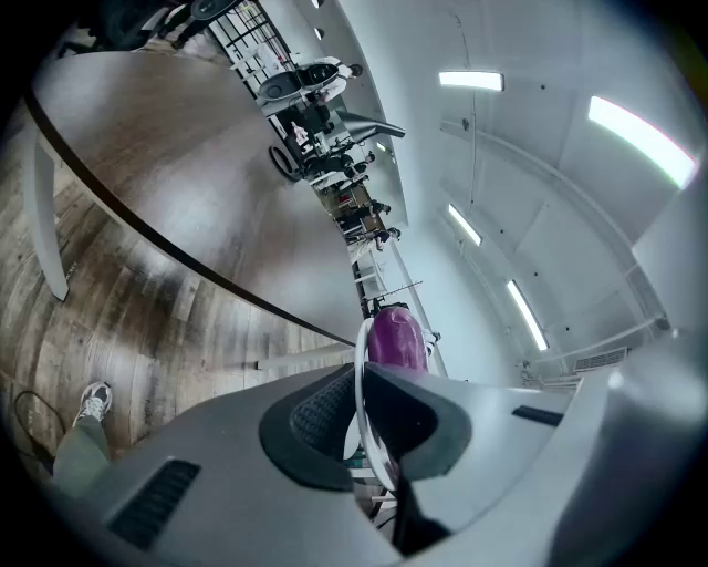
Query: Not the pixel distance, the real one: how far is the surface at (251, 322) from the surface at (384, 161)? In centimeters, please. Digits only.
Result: 535.8
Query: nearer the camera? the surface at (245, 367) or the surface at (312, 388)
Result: surface at (312, 388)
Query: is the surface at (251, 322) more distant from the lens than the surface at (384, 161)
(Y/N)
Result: N
